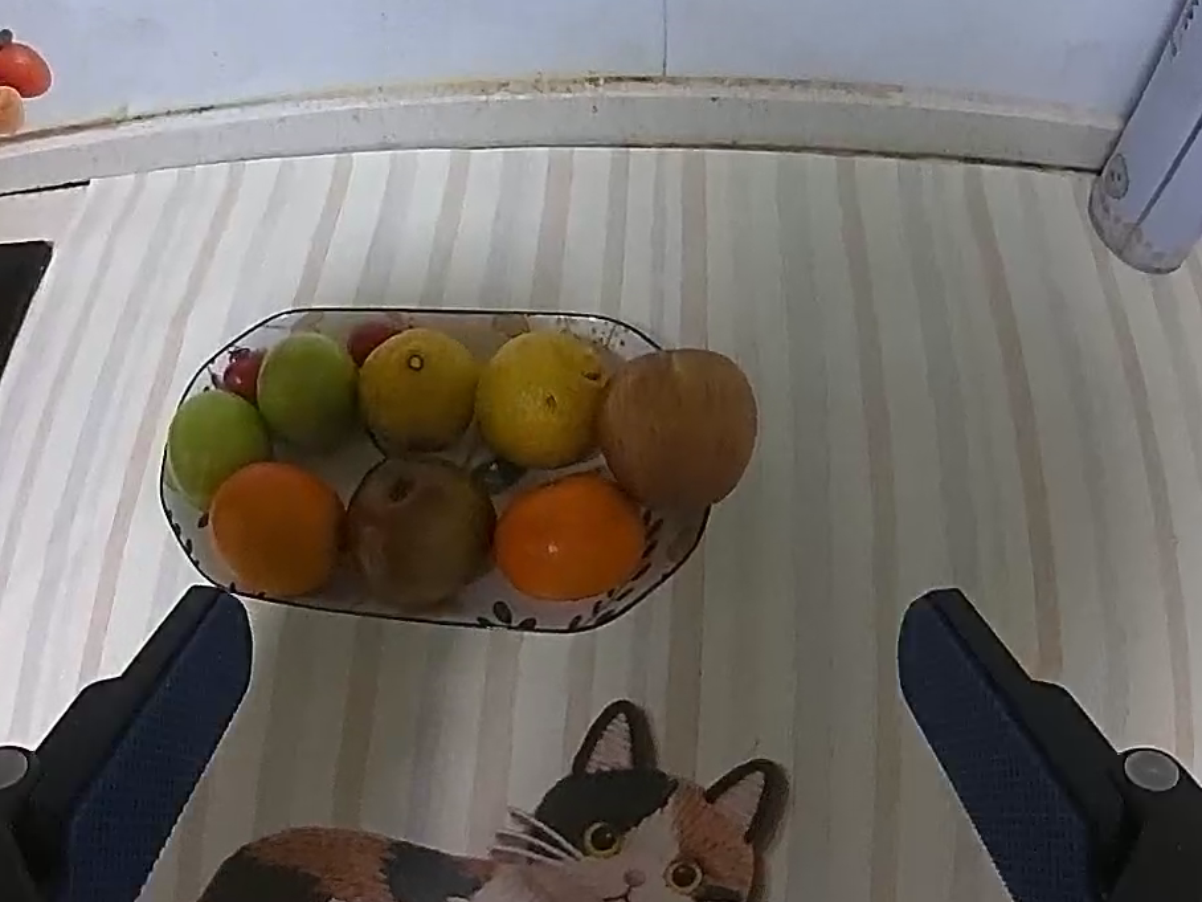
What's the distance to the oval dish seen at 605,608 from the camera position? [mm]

It's about 341 mm away.

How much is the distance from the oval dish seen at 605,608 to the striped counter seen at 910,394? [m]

It comes to 0.194 m.

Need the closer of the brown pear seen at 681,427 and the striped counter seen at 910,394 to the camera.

The brown pear is closer.

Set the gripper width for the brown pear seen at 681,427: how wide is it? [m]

I'd say 0.065 m.

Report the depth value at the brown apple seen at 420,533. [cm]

It's 32.5 cm away.

